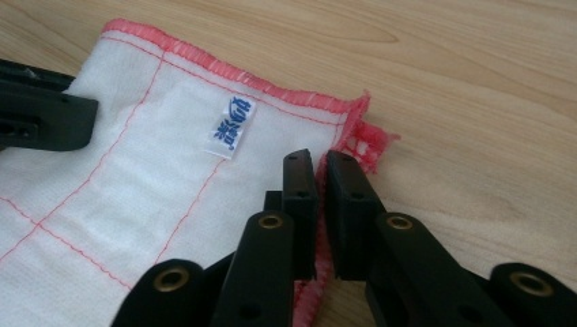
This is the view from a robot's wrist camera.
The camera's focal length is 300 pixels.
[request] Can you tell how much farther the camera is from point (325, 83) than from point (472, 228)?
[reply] 3 centimetres
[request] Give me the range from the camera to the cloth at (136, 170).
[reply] 10 centimetres
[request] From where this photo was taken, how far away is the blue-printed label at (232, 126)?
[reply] 11 centimetres
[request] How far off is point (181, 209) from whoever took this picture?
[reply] 10 centimetres
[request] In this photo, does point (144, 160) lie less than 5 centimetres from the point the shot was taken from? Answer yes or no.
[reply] no
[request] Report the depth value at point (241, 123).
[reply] 11 centimetres
